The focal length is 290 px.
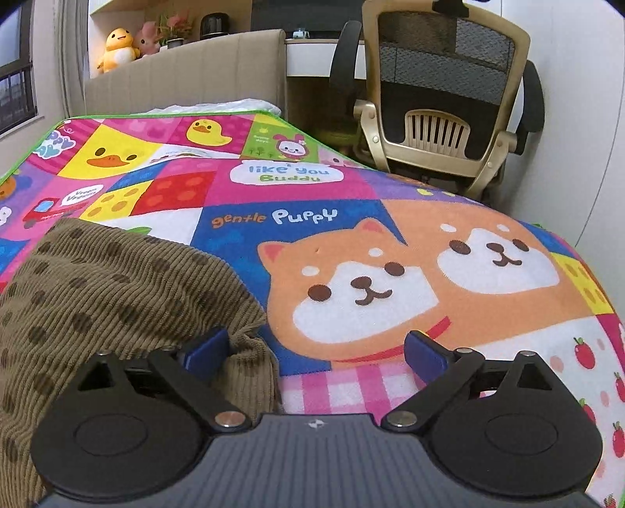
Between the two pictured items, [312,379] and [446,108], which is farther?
[446,108]

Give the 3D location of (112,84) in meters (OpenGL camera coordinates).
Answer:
(-1.204, 1.064, -1.139)

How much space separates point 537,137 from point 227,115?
2.925 ft

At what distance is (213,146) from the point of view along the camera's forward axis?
23.69 inches

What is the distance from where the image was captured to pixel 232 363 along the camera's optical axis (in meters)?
0.12

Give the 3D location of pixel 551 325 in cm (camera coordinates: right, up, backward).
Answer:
(18.1, -4.6, -16.8)

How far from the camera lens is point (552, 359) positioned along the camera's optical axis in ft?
0.47

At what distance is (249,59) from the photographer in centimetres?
96.8

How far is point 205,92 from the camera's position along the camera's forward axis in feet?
3.54

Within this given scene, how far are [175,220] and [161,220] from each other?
0.061 ft

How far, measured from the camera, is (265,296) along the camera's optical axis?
0.19 metres

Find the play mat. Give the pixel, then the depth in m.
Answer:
(352, 203), 0.291 m

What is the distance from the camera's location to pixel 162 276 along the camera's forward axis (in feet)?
0.43

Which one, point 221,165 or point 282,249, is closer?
point 282,249

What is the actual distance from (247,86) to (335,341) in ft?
4.03

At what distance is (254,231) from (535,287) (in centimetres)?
25.3

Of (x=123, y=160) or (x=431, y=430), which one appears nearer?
(x=431, y=430)

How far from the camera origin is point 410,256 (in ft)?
0.74
